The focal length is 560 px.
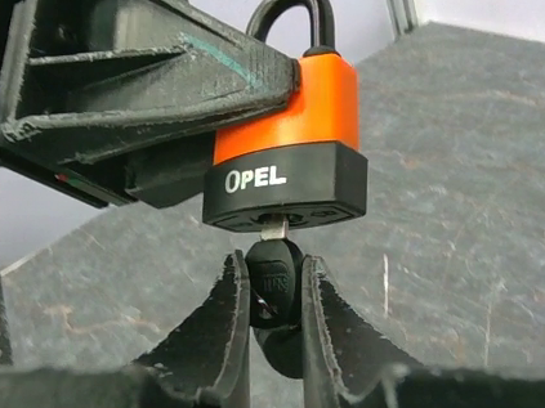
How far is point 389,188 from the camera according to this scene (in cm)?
55.7

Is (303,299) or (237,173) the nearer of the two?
(303,299)

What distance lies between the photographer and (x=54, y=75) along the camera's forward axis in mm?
167

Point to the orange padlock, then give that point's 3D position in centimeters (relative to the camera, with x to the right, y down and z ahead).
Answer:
[295, 131], at (0.6, -1.8, 14.0)

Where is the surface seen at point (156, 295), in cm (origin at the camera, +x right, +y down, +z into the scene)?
(-11.4, 9.0, 55.0)

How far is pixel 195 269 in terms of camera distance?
1.841ft

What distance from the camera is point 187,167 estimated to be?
0.596 ft

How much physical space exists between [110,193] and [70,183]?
0.014m

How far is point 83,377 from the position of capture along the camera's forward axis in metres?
0.034

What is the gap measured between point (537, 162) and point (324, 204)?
444 mm

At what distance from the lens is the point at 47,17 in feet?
0.565

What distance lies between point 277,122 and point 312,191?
22mm

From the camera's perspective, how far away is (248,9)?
78.0cm

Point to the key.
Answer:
(275,286)

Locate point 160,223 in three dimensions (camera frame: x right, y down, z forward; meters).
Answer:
(-0.130, 0.022, 0.650)

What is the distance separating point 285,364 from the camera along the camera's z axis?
0.466ft

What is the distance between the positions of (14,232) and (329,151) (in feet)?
2.316

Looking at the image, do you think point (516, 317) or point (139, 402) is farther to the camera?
point (516, 317)

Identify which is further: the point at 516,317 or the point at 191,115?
the point at 516,317
